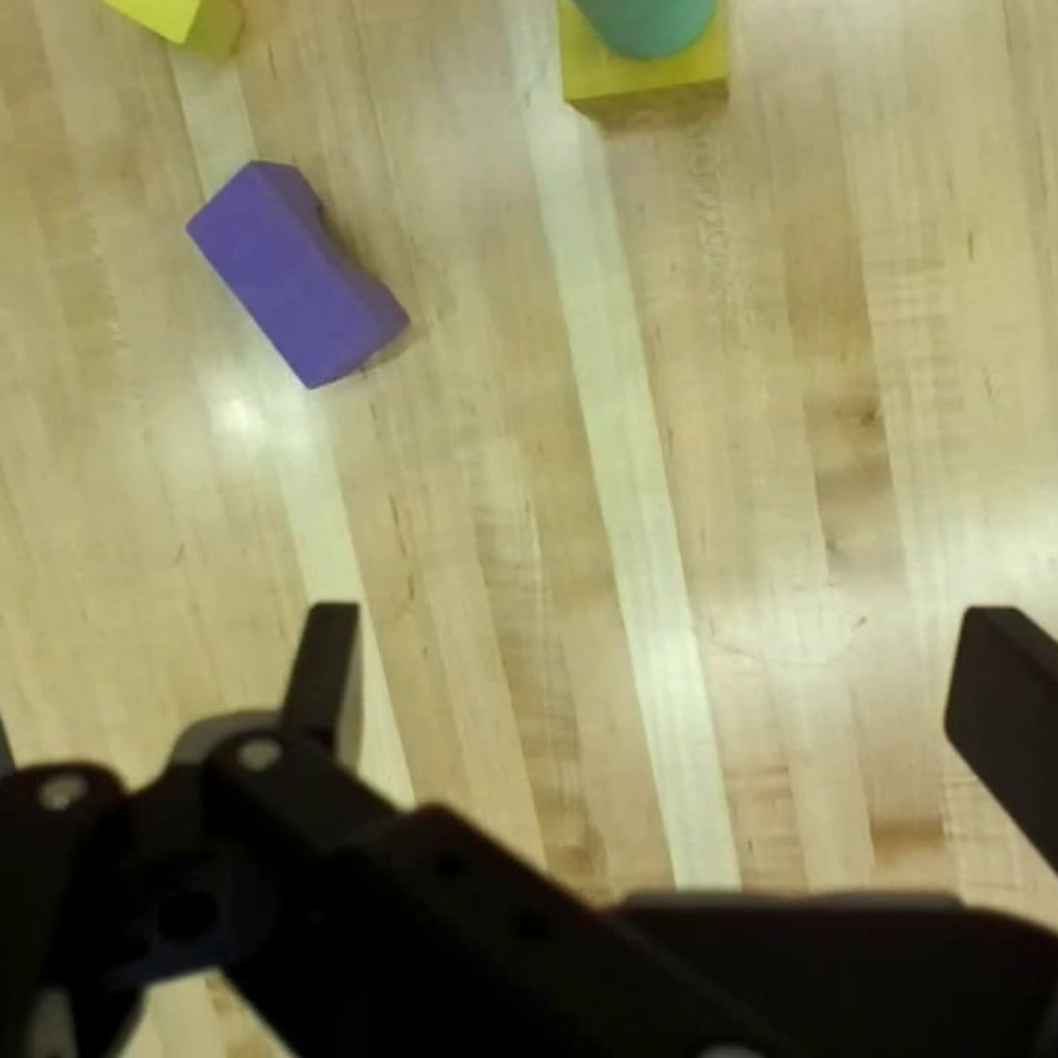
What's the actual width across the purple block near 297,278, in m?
about 0.042m
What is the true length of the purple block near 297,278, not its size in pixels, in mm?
about 80mm
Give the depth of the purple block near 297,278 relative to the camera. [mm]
about 386mm
